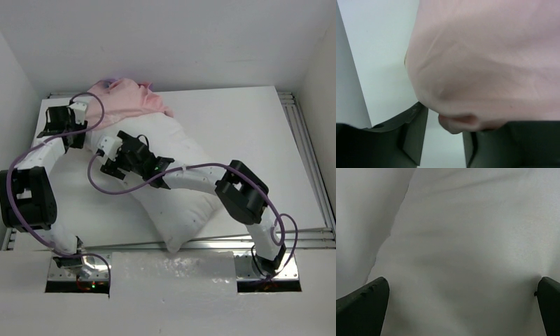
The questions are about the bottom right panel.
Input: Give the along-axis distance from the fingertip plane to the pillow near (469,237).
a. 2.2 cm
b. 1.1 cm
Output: a.
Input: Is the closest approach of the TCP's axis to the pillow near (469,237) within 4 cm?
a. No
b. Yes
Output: b.
